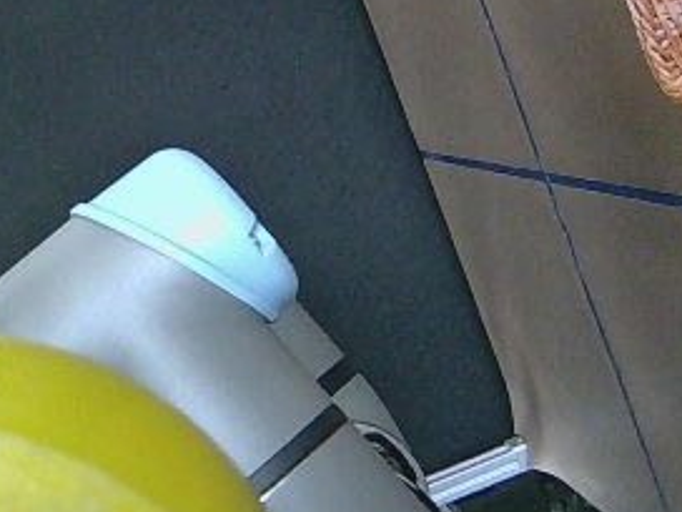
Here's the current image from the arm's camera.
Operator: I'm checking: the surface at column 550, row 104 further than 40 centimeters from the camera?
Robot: yes
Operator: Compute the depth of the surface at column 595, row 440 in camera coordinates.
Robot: The camera is 124 centimeters from the surface at column 595, row 440.
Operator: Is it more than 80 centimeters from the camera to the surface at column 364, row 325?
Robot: yes
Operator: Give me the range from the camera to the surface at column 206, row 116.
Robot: I'd say 140 centimeters.
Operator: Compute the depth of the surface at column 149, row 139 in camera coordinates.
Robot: I'd say 139 centimeters.
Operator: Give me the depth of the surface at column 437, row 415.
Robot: Approximately 150 centimeters.
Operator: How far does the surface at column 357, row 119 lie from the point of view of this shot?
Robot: Maybe 143 centimeters.
